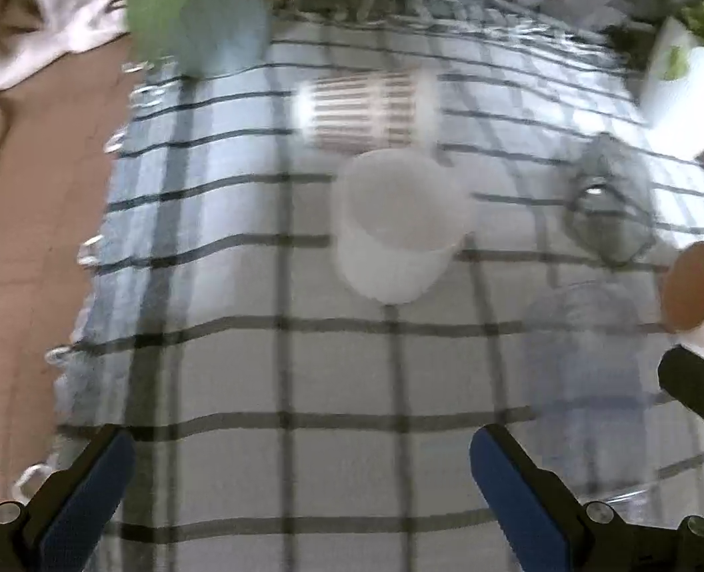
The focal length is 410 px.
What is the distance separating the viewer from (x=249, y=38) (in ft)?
1.026

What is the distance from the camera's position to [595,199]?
0.305m

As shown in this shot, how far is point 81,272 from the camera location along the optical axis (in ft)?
0.749

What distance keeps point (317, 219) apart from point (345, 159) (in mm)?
61

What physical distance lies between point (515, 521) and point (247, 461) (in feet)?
0.470

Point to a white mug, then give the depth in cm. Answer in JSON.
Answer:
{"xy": [398, 229], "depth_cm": 18.7}

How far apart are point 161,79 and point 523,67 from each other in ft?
1.301

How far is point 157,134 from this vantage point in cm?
28.8

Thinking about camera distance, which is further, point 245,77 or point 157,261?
point 245,77

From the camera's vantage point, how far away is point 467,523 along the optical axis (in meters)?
0.181

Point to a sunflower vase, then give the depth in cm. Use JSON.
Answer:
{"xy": [215, 12], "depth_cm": 26.6}

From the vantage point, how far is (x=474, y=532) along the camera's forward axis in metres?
0.178

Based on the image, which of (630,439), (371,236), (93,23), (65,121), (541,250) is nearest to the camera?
(371,236)

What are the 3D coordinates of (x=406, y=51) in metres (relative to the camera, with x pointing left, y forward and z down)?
(-0.064, 0.383, -0.248)

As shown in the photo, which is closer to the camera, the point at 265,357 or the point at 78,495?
the point at 78,495

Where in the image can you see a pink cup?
[698,292]

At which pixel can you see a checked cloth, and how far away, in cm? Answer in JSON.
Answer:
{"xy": [241, 392], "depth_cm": 20.2}

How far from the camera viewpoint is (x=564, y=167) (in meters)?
0.321

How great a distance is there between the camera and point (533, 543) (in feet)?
0.228

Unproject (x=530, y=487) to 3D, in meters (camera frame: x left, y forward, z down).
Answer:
(-0.041, 0.077, 0.043)

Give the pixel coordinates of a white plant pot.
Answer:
(698,85)

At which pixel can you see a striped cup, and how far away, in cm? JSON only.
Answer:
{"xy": [365, 112], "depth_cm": 25.0}

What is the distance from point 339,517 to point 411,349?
0.321ft
